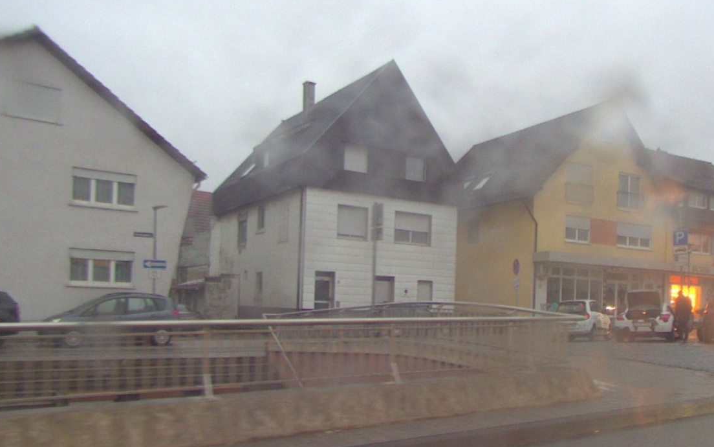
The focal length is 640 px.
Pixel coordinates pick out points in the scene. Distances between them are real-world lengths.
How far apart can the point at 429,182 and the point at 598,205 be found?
36.1 feet

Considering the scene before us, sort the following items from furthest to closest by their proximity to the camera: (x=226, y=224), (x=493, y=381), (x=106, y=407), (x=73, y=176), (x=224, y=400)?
(x=226, y=224) > (x=73, y=176) > (x=224, y=400) > (x=106, y=407) > (x=493, y=381)

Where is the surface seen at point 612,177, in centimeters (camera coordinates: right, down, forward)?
(1491, -259, 3695)

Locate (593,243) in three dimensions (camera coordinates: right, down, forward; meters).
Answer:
(13.56, 1.07, 35.92)

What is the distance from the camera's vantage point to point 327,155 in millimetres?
29824

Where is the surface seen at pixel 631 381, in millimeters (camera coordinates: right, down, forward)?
(3859, 2118, 8601)

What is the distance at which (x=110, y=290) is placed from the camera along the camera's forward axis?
796 inches

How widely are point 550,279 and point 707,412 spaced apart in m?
28.7

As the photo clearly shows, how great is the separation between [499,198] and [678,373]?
2686cm

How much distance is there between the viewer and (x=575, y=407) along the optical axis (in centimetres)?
698

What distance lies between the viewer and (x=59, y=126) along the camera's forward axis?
23.3 m

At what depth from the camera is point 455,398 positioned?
6726mm

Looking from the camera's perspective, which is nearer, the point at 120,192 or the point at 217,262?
the point at 120,192

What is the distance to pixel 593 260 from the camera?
112 ft

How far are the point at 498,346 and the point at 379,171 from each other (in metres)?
23.6

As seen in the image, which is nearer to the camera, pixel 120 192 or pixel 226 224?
pixel 120 192

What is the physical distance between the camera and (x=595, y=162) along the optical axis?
36.3 meters

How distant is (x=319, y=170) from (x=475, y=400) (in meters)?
23.1

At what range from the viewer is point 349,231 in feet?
99.4

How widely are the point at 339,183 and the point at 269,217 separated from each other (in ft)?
15.5

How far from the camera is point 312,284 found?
95.4ft

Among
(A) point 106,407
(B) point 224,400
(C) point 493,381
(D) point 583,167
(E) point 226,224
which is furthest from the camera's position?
(E) point 226,224
